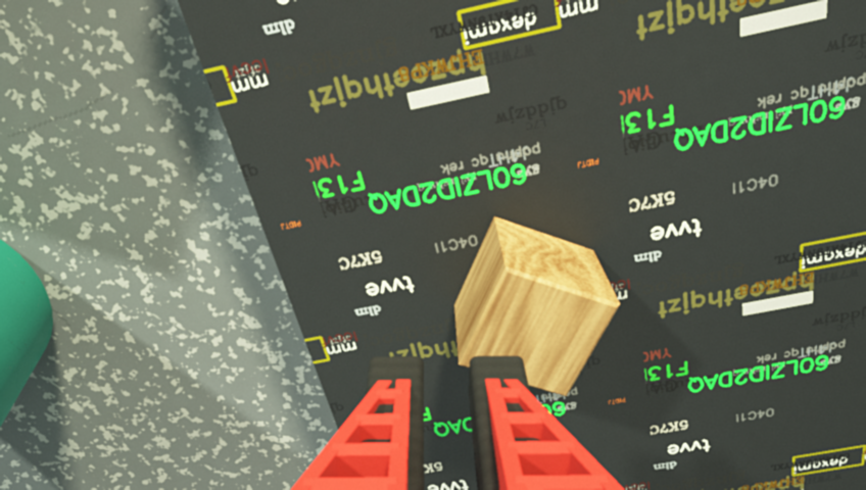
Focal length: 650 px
1. How far away from the fingertips is the book? Reply in plain English.
The fingertips are 7.0 cm from the book.
2. Give me the in-plane correction for aiming the gripper at the point at (824,427). Reply in plain English.
Translate 11.5 cm to the right and 6.4 cm down.
3. Is the point at (749,30) within 4 cm of the gripper's line of approach? (yes/no)
no
4. hand lined up w/ the block to within 0.82 cm? (yes/no)
no
5. Euclidean distance, fingertips → the point at (758,342)? Reply in plain English.
approx 10.9 cm
